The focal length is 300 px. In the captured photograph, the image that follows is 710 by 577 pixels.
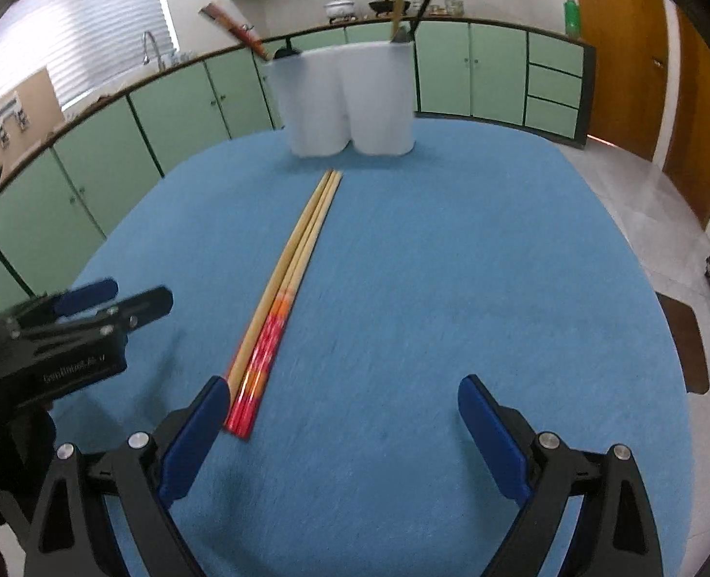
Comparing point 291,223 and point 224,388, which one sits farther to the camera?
point 291,223

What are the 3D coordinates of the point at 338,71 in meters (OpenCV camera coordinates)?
(-0.014, -0.214, 0.235)

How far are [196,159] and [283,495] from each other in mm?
498

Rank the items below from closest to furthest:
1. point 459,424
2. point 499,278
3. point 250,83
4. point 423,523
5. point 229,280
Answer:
point 423,523 < point 459,424 < point 499,278 < point 229,280 < point 250,83

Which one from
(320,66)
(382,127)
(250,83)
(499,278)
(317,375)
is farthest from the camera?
(250,83)

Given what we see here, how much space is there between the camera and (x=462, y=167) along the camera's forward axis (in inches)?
10.48

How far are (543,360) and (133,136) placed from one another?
1603 millimetres

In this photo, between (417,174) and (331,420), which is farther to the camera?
(417,174)

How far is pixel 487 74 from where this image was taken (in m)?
1.40

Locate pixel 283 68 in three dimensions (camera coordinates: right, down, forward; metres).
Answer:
(-0.069, -0.222, 0.232)

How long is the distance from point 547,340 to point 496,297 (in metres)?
0.04

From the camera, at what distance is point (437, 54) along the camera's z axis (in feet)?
4.67

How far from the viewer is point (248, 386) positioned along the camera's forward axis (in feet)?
0.45

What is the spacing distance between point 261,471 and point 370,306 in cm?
10.5

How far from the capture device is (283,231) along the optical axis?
227mm

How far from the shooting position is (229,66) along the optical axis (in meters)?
1.29

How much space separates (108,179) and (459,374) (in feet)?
4.95

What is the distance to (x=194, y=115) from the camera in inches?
48.27

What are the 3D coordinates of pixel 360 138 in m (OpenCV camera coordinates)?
(0.007, -0.163, 0.295)

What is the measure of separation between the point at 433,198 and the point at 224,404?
212mm

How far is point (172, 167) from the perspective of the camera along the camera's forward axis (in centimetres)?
123.9

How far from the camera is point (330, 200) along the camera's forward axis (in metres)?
0.24

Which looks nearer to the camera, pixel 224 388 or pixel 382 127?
pixel 224 388
